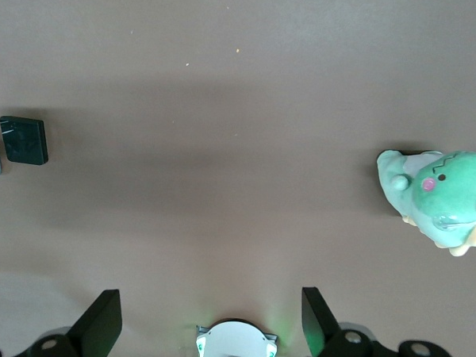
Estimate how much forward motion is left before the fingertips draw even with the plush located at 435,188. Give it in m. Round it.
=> 0.21 metres.
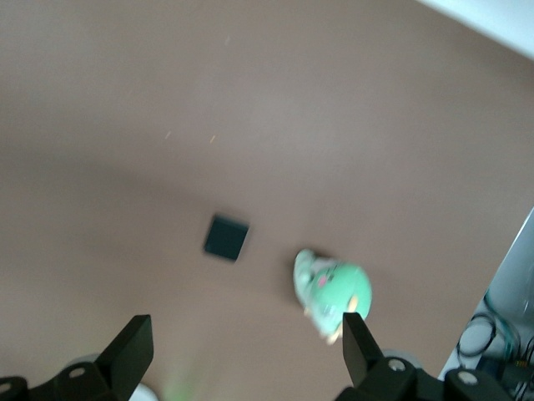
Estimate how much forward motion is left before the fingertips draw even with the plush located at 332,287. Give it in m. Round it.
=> 0.35 metres.
